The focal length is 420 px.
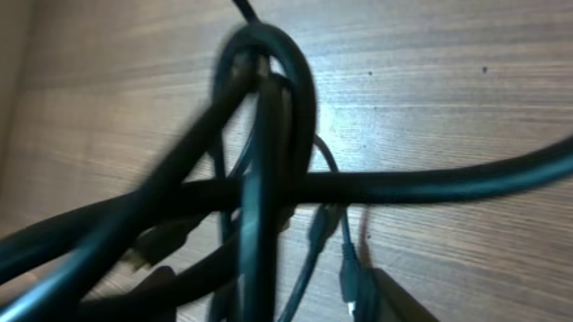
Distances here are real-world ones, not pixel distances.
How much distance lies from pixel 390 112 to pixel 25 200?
59.9 centimetres

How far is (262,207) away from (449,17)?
0.283 m

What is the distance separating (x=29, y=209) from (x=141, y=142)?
28.2 centimetres

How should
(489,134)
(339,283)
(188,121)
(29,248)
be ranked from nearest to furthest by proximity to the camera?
1. (29,248)
2. (489,134)
3. (339,283)
4. (188,121)

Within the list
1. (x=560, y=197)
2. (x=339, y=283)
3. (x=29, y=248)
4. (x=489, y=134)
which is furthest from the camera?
(x=339, y=283)

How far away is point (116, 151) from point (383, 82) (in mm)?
354

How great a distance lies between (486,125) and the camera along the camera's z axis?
0.959 ft

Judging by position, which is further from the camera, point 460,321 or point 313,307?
point 313,307

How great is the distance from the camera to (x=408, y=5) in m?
0.331

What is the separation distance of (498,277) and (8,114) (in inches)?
30.57

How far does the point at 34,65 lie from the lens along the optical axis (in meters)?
0.695

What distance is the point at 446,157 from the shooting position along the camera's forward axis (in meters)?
0.306

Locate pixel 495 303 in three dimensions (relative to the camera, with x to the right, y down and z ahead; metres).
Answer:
(0.134, 0.091, 0.280)

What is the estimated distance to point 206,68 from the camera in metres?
0.454

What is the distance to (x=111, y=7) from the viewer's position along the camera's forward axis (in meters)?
0.576

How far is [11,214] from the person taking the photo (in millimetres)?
677

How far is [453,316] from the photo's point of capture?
29.4cm

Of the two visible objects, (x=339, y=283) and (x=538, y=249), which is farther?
(x=339, y=283)

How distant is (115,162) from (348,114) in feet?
1.062

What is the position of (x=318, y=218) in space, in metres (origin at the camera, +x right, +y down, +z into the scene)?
(0.026, 0.047, 0.353)

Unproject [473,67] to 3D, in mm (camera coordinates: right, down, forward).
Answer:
(133, -67, 300)

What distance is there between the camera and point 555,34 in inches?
10.76

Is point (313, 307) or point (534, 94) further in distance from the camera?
point (313, 307)
